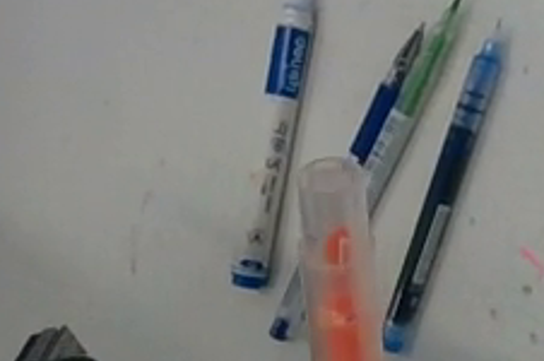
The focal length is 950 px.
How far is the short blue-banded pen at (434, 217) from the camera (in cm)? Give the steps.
Actual size ≈ 12.0 cm
Opposite edges: (390, 349), (500, 27)
Size in the image = √((500 − 390)² + (349 − 27)²) = 340 px
Distance from the camera = focal length × actual size / size in the image = 950 × 12.0 / 340 = 33.5 cm
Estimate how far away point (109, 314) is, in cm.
48.8
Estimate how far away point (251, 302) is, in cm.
41.2
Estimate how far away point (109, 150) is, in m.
0.49
